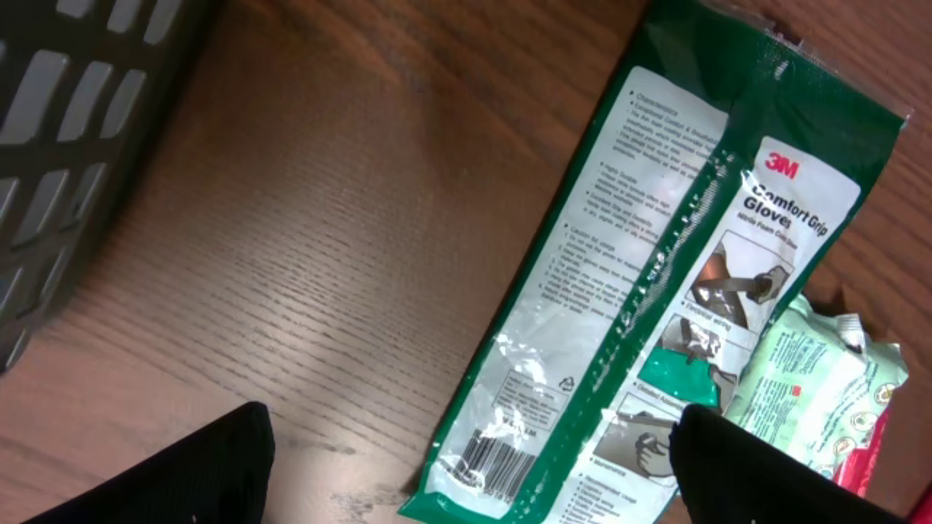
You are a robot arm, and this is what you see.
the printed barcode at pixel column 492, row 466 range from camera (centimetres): 25.1
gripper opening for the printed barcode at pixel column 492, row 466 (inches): 1.4
